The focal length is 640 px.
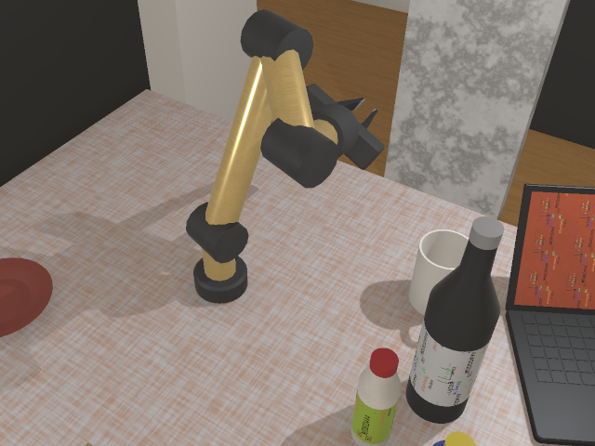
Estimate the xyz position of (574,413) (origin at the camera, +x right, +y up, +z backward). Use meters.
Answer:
(0.343, -0.236, -0.812)

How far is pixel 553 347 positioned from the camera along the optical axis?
34.85 inches

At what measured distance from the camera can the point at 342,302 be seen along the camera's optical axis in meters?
0.949

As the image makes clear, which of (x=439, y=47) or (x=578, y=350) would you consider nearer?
(x=578, y=350)

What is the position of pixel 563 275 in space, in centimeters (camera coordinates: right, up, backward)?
(37.1, -7.3, -91.2)

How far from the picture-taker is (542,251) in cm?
90.3

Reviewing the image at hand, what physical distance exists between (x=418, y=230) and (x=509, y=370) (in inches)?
11.04

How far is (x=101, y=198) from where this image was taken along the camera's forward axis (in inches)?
43.54

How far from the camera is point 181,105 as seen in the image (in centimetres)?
132.6

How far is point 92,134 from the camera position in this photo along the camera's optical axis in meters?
1.245

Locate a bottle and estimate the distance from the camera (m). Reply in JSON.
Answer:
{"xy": [376, 400], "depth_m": 0.707}

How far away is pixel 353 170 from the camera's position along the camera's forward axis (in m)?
1.179

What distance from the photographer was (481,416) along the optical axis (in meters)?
0.818

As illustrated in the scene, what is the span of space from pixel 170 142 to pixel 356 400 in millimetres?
680

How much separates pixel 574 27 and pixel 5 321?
2.106 m

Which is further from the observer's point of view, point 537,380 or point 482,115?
point 482,115

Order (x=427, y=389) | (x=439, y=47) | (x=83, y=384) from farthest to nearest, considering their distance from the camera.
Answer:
(x=439, y=47), (x=83, y=384), (x=427, y=389)

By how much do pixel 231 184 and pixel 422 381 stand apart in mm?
341
